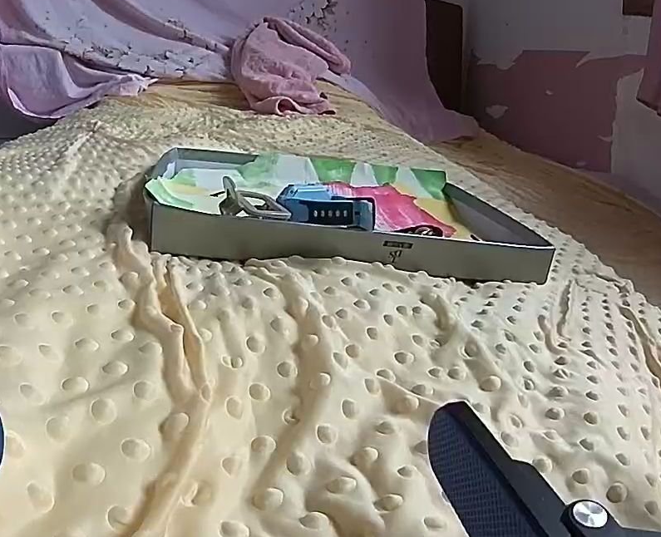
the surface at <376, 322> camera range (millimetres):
306
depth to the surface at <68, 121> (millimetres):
939
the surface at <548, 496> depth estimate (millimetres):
79
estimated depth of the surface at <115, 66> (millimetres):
1259
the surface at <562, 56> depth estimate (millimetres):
1443
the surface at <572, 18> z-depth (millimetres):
1366
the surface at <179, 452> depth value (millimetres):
183
